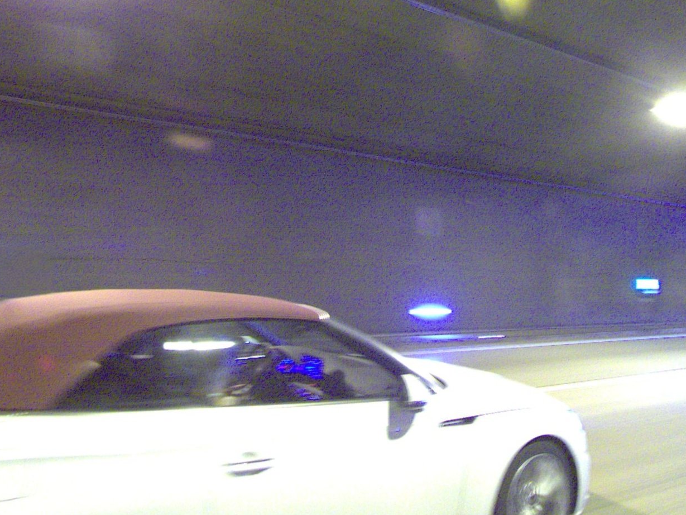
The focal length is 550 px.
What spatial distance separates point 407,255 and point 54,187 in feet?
27.0

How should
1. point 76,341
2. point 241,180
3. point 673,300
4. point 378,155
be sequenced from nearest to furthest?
1. point 76,341
2. point 241,180
3. point 378,155
4. point 673,300

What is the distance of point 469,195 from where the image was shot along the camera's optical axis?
50.5ft

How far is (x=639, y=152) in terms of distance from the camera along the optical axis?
15769mm

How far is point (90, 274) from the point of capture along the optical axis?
9385 mm

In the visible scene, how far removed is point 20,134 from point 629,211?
61.4ft

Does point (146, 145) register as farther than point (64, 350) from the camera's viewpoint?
Yes

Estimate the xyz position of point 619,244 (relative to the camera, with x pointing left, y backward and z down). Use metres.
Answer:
(-9.09, -19.43, -0.37)

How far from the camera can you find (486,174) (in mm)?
15661

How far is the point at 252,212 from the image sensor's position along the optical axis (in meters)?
11.4

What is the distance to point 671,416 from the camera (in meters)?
6.51

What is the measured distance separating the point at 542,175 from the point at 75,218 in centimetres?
1320

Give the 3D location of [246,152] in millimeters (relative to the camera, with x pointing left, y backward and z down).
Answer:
(2048, -11476, -2127)

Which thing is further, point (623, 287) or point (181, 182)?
point (623, 287)

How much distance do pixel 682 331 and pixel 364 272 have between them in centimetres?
1079

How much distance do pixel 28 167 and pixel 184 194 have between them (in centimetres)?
279

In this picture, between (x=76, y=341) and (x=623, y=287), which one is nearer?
(x=76, y=341)

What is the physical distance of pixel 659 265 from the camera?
68.3 feet

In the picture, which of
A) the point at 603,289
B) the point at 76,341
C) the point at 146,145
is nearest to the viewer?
the point at 76,341

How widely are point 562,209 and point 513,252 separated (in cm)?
269

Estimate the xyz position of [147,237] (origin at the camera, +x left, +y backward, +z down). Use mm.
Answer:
(3697, -10072, -372)

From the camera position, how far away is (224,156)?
11.1m

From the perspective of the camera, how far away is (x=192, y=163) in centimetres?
1069
